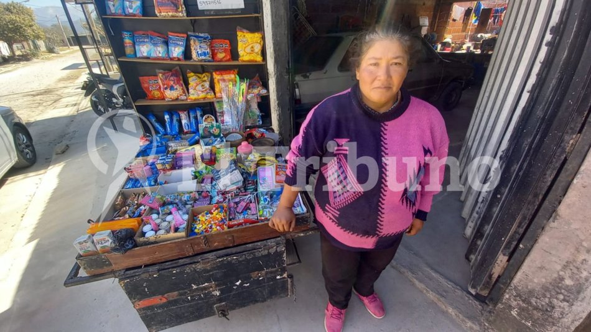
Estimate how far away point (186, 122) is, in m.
2.736
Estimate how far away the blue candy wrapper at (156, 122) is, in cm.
276.3
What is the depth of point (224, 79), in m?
2.537
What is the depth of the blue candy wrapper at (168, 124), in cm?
272.9
